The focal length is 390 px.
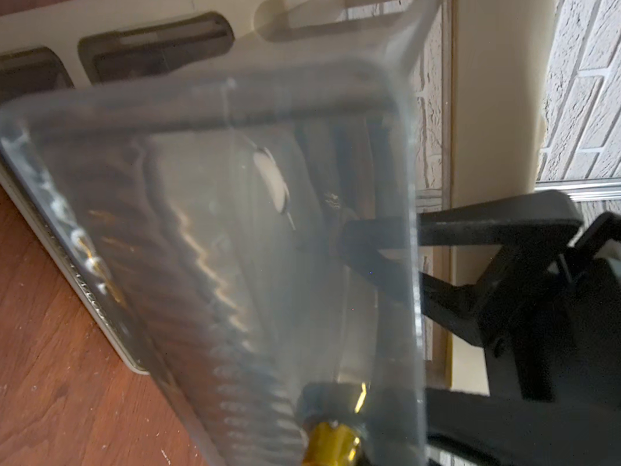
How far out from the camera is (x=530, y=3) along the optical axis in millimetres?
112

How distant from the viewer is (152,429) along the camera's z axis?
304 mm

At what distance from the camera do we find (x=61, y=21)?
0.159 meters

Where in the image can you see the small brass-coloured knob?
(330, 440)

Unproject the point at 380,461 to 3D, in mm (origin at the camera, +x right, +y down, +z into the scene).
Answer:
(17, 51, 89)

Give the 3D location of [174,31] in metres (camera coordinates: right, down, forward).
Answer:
(-0.050, -0.070, 0.155)

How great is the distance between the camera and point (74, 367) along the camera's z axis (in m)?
0.246

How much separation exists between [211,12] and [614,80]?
2.284 feet

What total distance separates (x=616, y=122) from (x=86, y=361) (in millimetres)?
823

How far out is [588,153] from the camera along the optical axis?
720 mm

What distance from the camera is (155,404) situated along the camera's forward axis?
0.307 meters

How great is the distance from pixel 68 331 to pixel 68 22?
16.4cm

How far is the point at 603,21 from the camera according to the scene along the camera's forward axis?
52.8 centimetres

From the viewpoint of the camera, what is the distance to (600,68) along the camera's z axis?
22.88 inches
